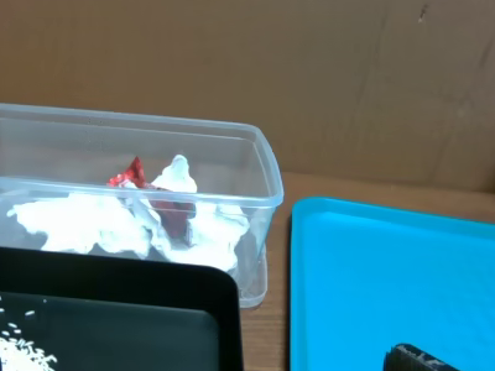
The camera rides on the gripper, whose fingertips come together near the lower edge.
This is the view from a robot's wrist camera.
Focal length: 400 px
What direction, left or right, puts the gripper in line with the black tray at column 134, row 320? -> That's left.
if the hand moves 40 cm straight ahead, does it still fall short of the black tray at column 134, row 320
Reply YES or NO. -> NO.
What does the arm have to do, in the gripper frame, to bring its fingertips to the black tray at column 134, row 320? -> Move 4.8 cm left, 14.5 cm down and 18.4 cm forward.
